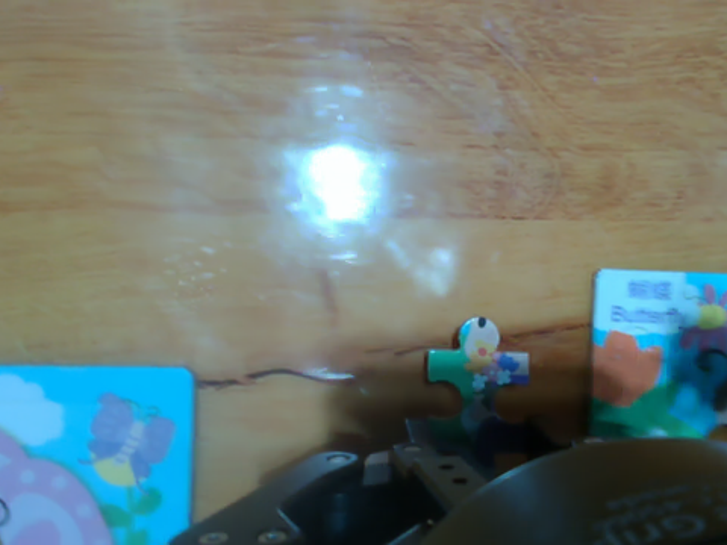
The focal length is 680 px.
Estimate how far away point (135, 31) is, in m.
0.227
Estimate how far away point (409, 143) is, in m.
0.230
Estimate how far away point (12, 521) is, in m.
0.222
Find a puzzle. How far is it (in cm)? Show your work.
Position in the image: (477, 368)
Edge pixels: (431, 349), (492, 406)
Apparent span = sqrt((492 - 431)**2 + (406 - 349)**2) = 83 px
Physical span ~ 2.8 cm
Depth = focal length * physical span / apparent span = 680 * 2.8 / 83 = 22.9 cm
